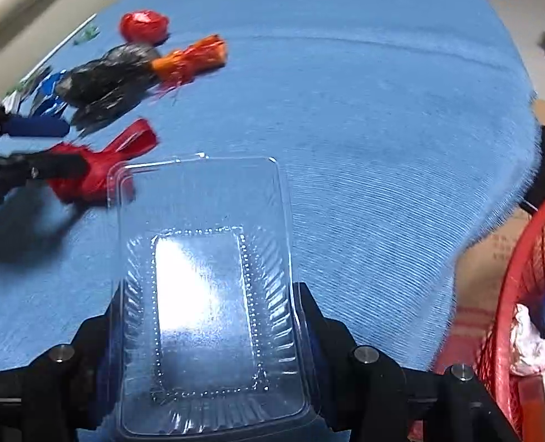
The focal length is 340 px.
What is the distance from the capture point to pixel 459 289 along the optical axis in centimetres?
14.5

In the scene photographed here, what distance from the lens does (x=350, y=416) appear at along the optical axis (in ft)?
0.234

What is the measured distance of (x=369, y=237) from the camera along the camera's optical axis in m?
0.162

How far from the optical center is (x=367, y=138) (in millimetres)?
196

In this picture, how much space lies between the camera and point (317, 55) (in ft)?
0.851

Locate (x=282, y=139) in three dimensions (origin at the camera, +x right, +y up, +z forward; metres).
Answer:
(0.007, 0.052, 0.216)

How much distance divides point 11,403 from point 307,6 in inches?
15.66

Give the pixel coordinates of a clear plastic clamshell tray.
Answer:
(204,284)

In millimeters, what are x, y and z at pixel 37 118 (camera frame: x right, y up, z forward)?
(-186, 81, 218)

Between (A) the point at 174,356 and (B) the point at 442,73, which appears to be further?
(B) the point at 442,73

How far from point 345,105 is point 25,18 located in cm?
78.5

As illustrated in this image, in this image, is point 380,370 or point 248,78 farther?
point 248,78

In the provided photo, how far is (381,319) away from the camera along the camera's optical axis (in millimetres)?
141

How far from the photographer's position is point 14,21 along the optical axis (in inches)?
20.18

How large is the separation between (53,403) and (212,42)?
296 millimetres

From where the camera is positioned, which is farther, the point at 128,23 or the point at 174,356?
the point at 128,23

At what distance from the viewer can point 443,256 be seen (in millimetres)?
148

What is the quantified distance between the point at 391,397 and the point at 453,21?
311mm
